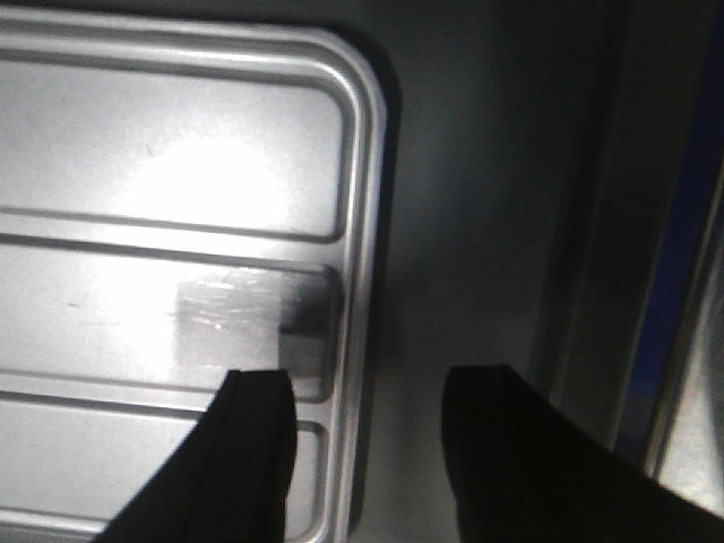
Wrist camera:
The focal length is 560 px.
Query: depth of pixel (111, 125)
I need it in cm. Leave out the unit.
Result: 13.7
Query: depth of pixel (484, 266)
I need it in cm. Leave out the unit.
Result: 14.3
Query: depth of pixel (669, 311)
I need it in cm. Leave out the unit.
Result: 14.1
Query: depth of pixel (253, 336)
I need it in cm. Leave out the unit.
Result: 14.5
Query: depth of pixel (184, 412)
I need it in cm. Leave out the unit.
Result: 15.3
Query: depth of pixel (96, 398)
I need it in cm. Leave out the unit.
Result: 15.1
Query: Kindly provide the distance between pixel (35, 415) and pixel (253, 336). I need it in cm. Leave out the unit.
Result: 6.5
